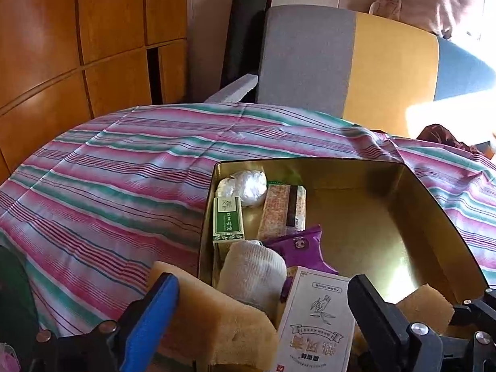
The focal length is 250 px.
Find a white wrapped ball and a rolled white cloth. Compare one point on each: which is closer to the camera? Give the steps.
White wrapped ball: at (250, 186), depth ≈ 30.4 cm
Rolled white cloth: at (252, 272), depth ≈ 19.4 cm
Depths: 19.4 < 30.4
Closer: rolled white cloth
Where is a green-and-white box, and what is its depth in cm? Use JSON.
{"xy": [229, 224], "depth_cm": 25.4}
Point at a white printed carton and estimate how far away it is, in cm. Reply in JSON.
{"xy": [314, 333], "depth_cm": 14.5}
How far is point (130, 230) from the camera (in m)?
0.282
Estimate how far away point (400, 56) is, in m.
0.749
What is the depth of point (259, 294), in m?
0.182
